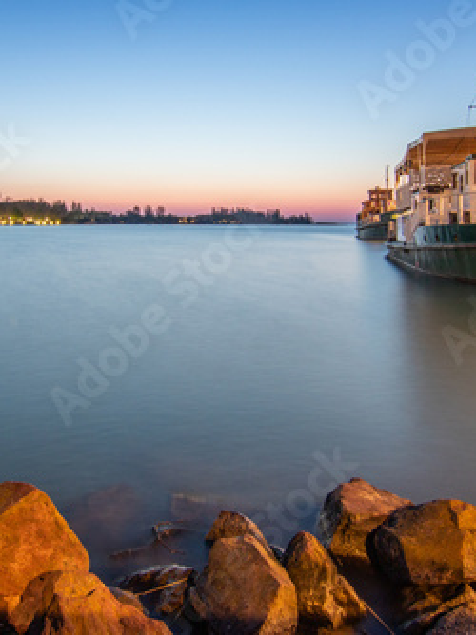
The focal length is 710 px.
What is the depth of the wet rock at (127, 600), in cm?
463.1
